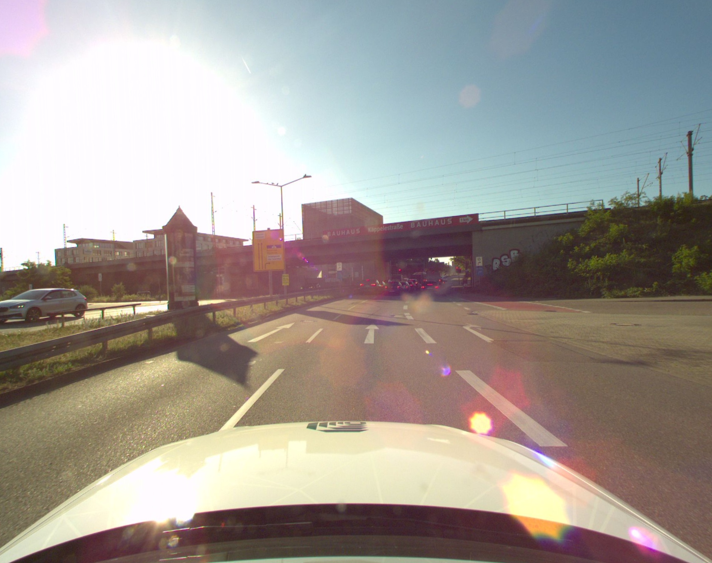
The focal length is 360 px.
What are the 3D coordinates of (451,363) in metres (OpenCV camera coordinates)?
(1.76, 1.53, 6.92)

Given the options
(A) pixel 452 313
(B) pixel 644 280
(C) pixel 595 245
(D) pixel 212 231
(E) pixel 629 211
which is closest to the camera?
(A) pixel 452 313

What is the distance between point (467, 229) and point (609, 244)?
1247 cm

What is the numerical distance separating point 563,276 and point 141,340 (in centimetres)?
2746

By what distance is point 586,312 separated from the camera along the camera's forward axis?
16.3m

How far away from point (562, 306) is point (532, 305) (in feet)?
5.65

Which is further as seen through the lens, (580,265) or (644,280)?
(580,265)

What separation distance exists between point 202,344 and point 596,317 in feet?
46.7

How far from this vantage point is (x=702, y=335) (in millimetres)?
9617

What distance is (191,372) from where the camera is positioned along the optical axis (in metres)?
6.19

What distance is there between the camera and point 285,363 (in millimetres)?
6885

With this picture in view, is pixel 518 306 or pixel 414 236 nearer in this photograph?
pixel 518 306

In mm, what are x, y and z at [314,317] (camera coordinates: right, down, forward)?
(-1971, 1614, 16634)

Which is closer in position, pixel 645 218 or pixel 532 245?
pixel 645 218

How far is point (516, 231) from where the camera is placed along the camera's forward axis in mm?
35943

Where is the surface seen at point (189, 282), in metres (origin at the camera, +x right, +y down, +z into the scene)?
(-8.54, 0.08, 17.94)

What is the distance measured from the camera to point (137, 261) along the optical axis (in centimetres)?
6058

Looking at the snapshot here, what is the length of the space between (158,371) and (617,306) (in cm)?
1993

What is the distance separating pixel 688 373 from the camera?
6.18 metres

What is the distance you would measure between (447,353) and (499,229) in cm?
3157

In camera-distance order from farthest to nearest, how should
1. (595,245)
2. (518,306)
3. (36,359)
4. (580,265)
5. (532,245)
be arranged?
(532,245) → (595,245) → (580,265) → (518,306) → (36,359)

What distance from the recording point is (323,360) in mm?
7253

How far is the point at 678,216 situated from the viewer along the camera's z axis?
28011 millimetres
